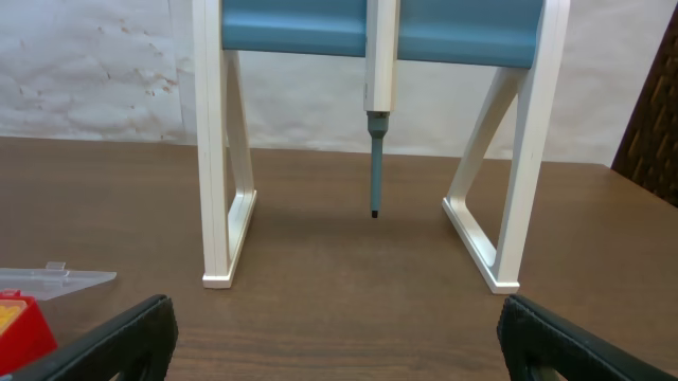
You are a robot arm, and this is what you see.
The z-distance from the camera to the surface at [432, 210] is 18.6 in.
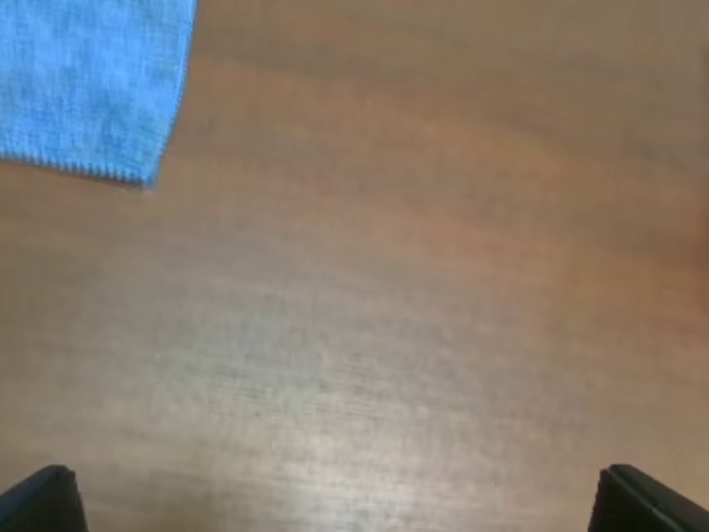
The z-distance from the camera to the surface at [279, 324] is 9.5 in.
